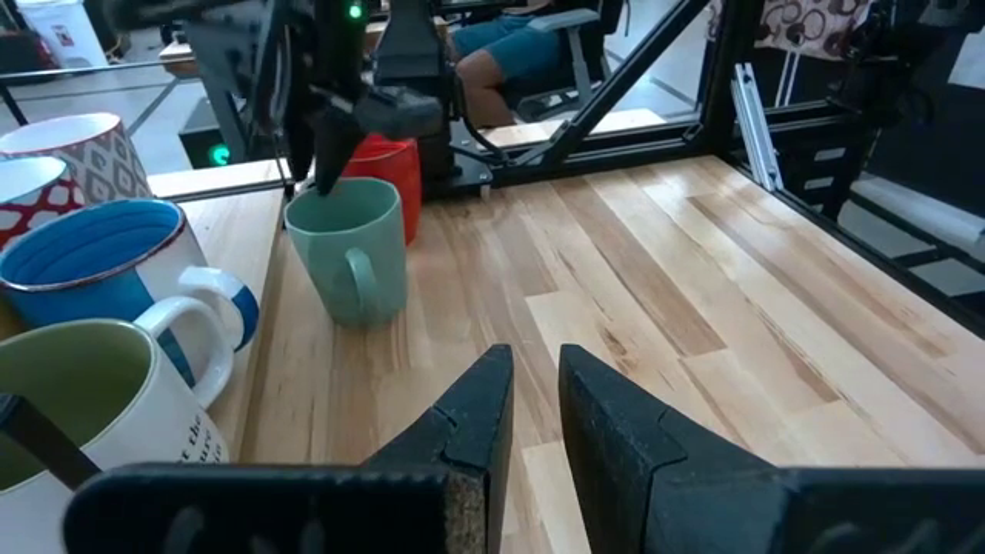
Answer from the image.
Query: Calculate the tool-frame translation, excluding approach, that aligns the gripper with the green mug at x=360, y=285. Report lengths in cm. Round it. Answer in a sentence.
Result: The in-plane displacement from the gripper axis to the green mug at x=360, y=285 amounts to 11cm to the left and 8cm down.
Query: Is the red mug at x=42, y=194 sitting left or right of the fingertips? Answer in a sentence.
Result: To line up with the red mug at x=42, y=194, the gripper must shift left.
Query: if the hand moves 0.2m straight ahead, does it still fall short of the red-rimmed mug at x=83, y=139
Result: Yes.
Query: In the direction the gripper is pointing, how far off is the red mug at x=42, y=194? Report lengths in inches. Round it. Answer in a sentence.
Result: The forward distance from the fingertips along the approach axis to the red mug at x=42, y=194 is 8in.
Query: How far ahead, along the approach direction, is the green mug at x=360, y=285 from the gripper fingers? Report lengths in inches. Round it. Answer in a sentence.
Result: The gripper's remaining advance to be level with the green mug at x=360, y=285 is 10in.
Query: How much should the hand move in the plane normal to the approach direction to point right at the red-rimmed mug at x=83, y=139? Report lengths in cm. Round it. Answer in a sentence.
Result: To center the red-rimmed mug at x=83, y=139 on the tool axis, the gripper moves 32cm to the left and 3cm up.
